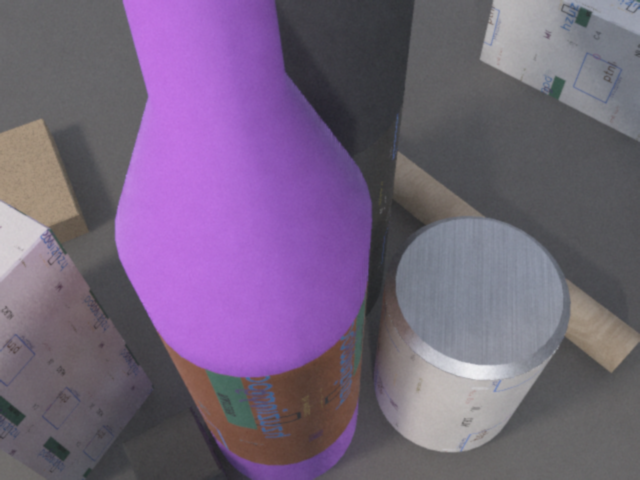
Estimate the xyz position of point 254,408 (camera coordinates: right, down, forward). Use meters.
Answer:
(-0.023, 0.059, 0.242)

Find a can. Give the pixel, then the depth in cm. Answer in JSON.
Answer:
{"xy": [465, 330], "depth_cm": 26.6}

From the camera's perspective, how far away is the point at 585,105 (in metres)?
0.461

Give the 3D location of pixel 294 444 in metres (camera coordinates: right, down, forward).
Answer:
(-0.010, 0.084, 0.284)

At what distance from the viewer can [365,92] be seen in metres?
0.230

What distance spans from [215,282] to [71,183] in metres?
0.304

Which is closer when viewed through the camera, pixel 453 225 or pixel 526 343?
pixel 526 343

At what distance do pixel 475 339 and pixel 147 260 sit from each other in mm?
136

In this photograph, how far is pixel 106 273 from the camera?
16.13 inches

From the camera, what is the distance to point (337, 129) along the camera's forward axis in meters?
0.238

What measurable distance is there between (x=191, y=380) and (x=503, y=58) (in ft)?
1.121

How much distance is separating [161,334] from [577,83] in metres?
0.346

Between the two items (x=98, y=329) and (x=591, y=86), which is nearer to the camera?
(x=98, y=329)

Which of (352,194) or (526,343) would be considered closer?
(352,194)

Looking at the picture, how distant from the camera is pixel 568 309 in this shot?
0.273 meters

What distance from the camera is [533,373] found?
0.269 m

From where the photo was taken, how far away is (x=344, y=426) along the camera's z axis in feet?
1.019

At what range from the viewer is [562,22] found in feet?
1.404
